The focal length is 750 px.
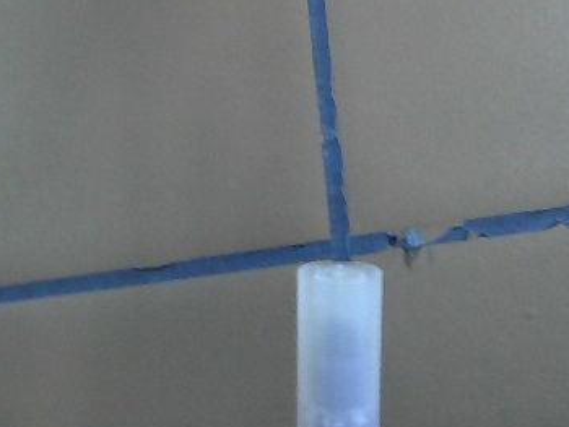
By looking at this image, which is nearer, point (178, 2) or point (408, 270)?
point (408, 270)

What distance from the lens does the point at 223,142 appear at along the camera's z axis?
0.410 m

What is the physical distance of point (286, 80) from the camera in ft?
1.347

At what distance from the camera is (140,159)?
42.3 cm

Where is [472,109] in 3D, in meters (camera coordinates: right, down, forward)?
(0.093, -0.052, 0.373)

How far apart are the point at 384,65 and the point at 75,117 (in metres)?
0.187

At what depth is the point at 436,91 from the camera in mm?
382

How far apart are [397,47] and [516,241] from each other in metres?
0.122

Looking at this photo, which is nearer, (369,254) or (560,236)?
(560,236)

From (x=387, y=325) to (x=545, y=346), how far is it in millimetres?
68

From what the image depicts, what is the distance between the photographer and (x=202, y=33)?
0.439 metres

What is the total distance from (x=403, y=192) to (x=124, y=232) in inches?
6.01

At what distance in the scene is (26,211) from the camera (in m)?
0.434

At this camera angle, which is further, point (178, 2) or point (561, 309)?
point (178, 2)

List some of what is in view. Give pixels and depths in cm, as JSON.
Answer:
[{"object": "pale cap", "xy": [335, 369], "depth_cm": 13.4}]

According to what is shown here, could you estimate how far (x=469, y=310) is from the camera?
342 millimetres

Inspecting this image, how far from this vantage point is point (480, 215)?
1.163 feet

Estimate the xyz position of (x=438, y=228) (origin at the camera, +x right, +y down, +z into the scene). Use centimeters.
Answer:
(7.3, 0.7, 35.9)
